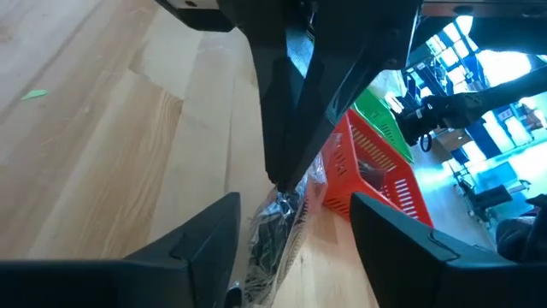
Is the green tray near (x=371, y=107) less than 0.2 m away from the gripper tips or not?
No.

